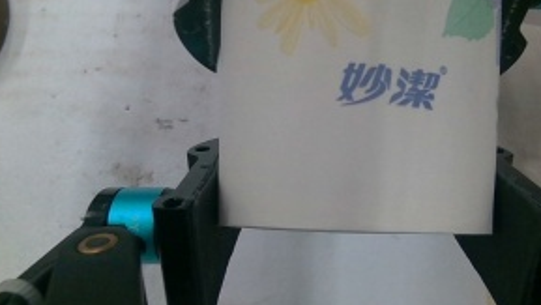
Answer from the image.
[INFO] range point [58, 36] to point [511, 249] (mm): 236
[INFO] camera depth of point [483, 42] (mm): 59
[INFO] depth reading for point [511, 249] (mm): 67
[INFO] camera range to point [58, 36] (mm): 228
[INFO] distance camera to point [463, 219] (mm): 58
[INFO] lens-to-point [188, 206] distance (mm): 66
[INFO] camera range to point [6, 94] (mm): 219
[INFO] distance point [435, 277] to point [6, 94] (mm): 235
